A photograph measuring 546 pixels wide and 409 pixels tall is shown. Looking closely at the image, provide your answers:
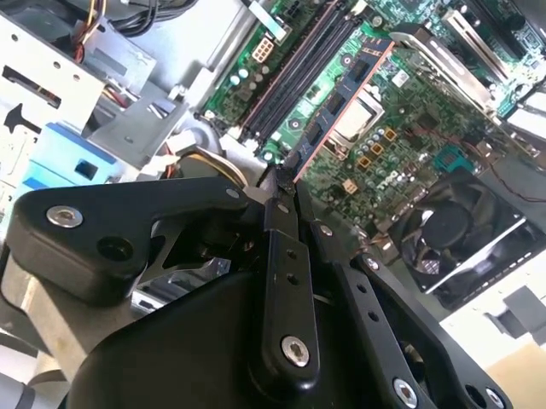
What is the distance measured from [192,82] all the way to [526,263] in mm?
316

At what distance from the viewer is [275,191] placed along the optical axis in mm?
140

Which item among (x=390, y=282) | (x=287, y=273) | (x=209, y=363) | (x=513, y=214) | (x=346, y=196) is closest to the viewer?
(x=209, y=363)

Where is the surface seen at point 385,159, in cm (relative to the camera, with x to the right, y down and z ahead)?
(12.0, -4.7, 35.8)

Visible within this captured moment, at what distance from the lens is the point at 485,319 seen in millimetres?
507

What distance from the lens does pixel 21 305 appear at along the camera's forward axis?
0.070 metres

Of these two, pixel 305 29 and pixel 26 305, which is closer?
pixel 26 305

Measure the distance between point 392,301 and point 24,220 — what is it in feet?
0.312

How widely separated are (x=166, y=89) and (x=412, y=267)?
28.4cm

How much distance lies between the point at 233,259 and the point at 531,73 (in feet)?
1.175

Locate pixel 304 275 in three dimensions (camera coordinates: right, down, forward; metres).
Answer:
(0.008, 0.018, 0.086)

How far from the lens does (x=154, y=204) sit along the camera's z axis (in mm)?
86

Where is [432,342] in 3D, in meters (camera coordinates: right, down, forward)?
(0.042, 0.036, 0.087)

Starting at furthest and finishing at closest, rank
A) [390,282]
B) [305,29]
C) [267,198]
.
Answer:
[305,29]
[267,198]
[390,282]

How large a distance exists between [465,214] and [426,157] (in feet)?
0.332

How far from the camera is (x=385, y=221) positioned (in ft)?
1.228

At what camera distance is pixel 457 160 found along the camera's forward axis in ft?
1.101

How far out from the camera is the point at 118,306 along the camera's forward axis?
0.226 ft

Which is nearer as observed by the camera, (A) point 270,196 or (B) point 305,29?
(A) point 270,196

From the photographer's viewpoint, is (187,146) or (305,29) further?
(187,146)

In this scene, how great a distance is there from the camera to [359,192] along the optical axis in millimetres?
376

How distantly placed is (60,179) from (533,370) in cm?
76.9

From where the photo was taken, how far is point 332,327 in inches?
3.25
